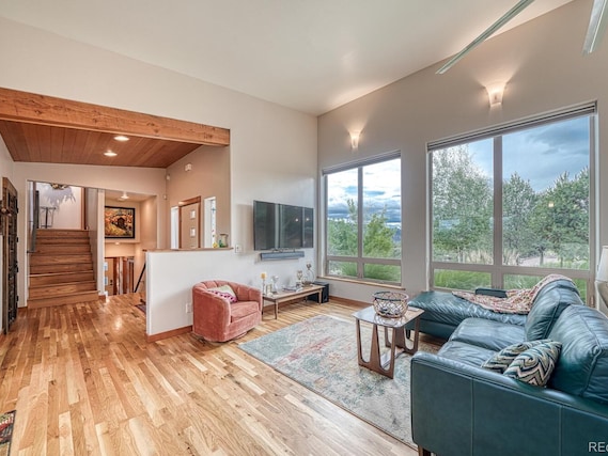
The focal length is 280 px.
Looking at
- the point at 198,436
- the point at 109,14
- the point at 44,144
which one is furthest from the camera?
the point at 44,144

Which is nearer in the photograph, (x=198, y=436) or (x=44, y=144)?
(x=198, y=436)

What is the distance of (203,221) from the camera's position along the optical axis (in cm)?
526

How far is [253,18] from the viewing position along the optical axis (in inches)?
120

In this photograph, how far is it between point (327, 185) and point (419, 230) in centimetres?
227

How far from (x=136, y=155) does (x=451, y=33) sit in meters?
5.61

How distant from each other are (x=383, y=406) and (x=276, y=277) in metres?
3.15

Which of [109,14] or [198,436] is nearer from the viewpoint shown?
[198,436]

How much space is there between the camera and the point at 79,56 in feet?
10.8

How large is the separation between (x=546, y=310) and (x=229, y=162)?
4265 millimetres

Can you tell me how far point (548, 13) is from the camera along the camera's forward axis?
10.3 feet

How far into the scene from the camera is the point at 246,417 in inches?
82.4

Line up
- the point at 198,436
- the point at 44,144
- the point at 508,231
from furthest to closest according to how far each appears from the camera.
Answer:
1. the point at 44,144
2. the point at 508,231
3. the point at 198,436

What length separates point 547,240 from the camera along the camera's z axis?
3301 millimetres

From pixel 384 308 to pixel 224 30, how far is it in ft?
11.7

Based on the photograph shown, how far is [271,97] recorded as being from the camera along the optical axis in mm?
4938

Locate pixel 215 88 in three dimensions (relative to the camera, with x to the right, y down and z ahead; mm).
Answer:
(-1377, -2191, 4379)

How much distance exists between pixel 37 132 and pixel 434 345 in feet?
19.6

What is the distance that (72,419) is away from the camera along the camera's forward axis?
2.13 m

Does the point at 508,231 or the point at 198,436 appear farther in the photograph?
the point at 508,231

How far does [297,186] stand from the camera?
5.50 meters

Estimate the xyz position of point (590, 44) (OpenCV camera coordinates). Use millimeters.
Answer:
(1862, -1194, 1714)

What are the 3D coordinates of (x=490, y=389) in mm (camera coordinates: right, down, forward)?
(919, 791, 1314)
